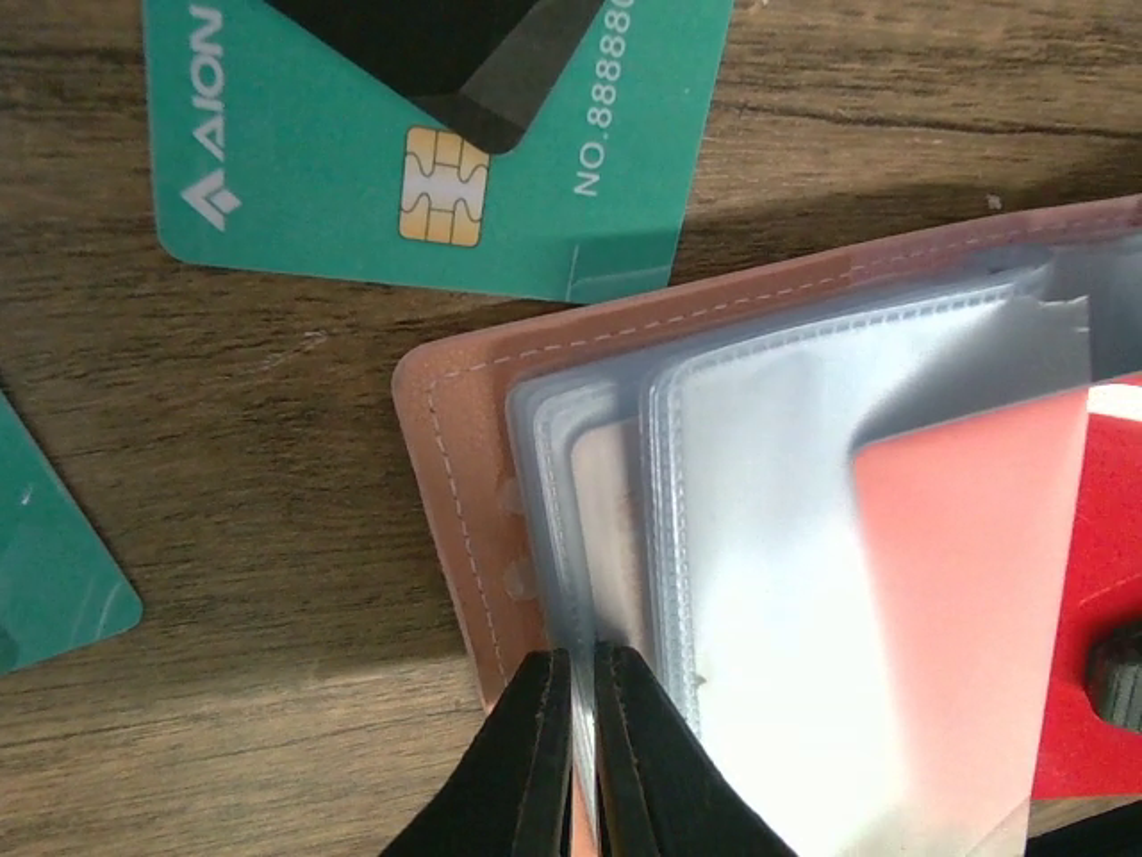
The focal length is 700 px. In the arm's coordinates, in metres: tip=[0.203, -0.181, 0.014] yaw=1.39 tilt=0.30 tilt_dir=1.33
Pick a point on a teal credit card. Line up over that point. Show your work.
Teal credit card: at (298, 168)
Where the gripper would land: (582, 689)
Error right in the image: about -0.026 m
Error up in the image: about 0.068 m
Image right, in the arm's axes = (cos(yaw), sin(yaw)) = (cos(1.39), sin(1.39)) = (0.180, 0.984)
Image up, in the arm's axes = (-sin(yaw), cos(yaw)) = (-0.984, 0.180)
Move = error right * image right + error up * image up = -0.026 * (0.180, 0.984) + 0.068 * (-0.984, 0.180) = (-0.072, -0.013) m
Goal = tip + move = (0.203, -0.181) + (-0.072, -0.013) = (0.131, -0.194) m
Length of the move = sqrt((-0.072)^2 + (-0.013)^2) = 0.073 m
Lined up before the move (within 0.02 m)? 0.073 >= 0.02, so no
